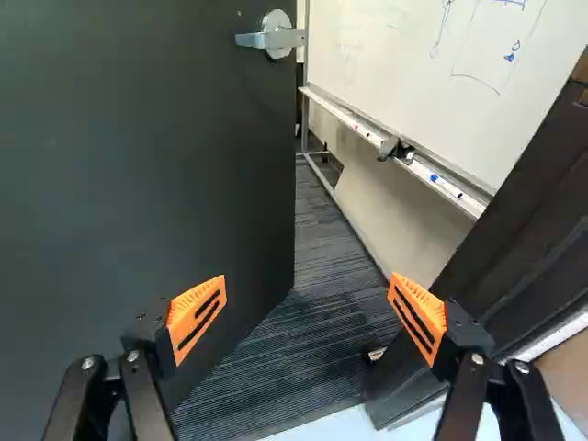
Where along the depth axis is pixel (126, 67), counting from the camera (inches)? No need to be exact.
12 in
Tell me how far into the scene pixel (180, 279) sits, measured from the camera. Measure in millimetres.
547 mm
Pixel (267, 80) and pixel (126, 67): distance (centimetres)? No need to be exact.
27 cm
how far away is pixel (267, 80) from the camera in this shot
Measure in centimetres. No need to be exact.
48 cm
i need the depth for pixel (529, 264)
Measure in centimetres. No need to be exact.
24 cm
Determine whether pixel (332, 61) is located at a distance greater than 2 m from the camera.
no
